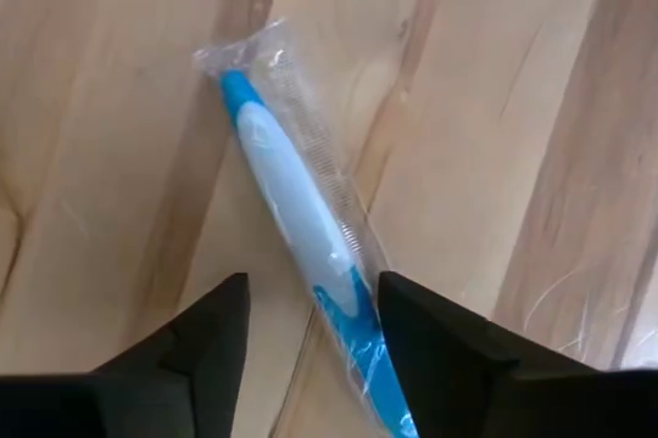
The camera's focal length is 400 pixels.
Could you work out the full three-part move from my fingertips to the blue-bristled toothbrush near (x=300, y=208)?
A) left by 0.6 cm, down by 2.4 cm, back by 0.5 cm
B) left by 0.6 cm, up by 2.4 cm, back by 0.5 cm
B
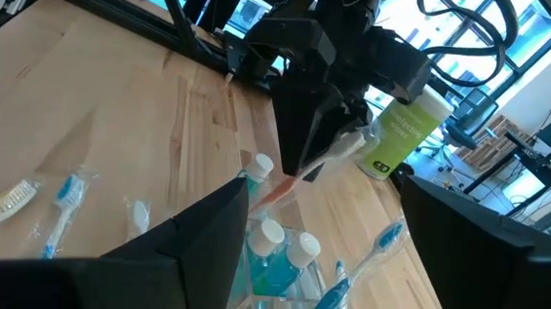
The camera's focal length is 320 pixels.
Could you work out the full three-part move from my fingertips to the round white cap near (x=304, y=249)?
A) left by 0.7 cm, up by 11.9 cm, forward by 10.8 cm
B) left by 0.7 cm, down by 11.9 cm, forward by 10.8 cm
B
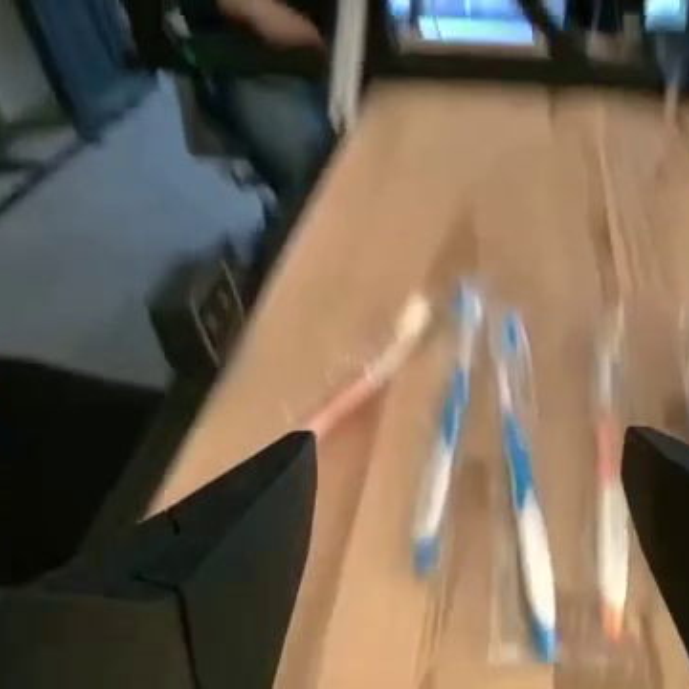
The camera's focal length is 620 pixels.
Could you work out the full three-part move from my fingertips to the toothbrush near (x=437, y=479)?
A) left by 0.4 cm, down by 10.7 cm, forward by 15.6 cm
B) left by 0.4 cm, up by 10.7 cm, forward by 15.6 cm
A
